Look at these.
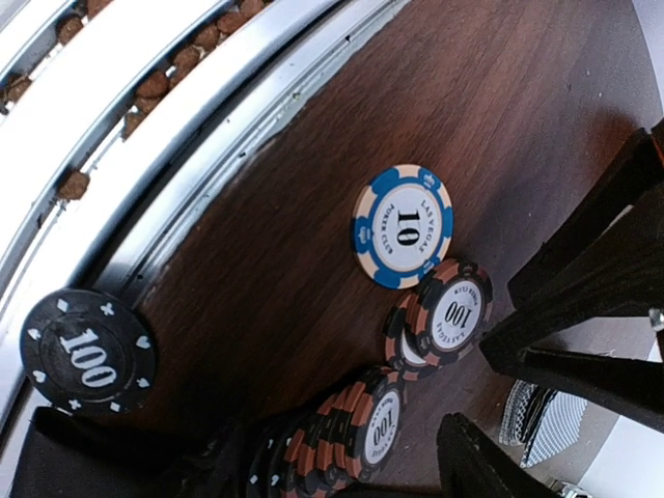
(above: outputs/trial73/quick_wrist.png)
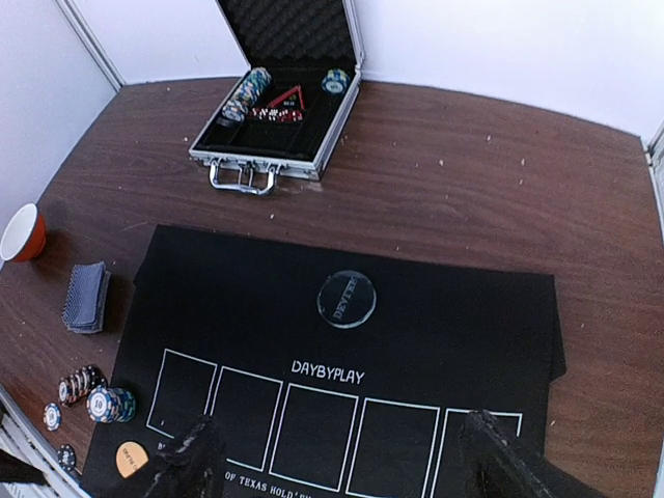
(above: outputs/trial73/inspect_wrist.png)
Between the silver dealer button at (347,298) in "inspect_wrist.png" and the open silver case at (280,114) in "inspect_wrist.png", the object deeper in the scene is the open silver case.
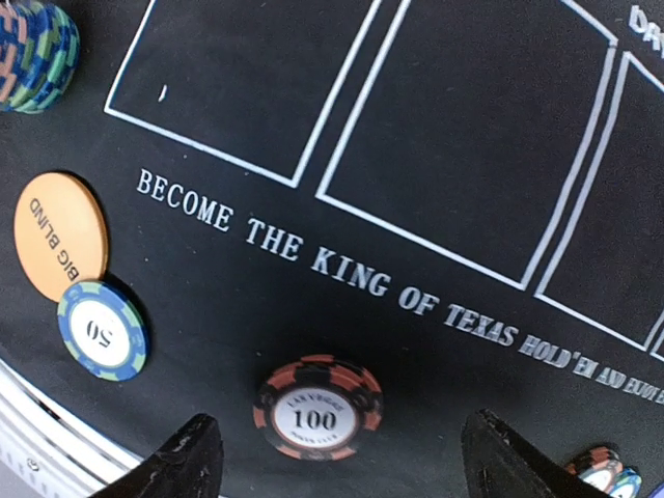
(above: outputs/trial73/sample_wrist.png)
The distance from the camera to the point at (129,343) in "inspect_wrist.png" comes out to thirty-seven centimetres.
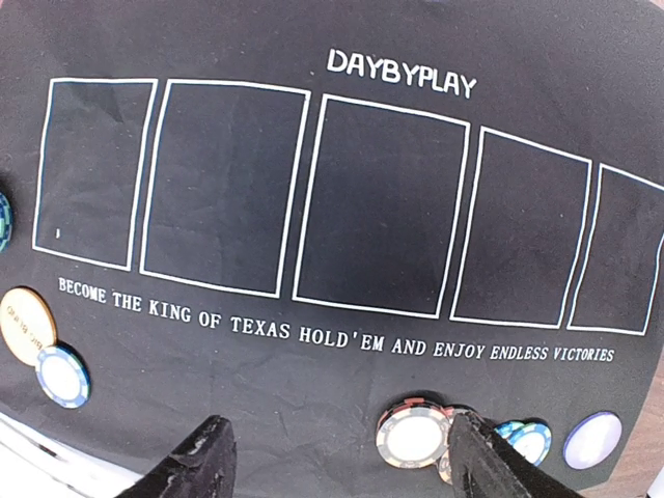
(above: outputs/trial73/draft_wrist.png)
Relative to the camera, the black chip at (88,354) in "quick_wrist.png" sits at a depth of seven centimetres.
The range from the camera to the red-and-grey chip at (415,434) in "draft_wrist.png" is sixteen centimetres.
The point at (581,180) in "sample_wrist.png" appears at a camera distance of nine centimetres.
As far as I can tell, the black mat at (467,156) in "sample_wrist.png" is nine centimetres from the camera.
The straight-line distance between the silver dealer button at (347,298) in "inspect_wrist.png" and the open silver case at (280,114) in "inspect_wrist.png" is thirty centimetres.
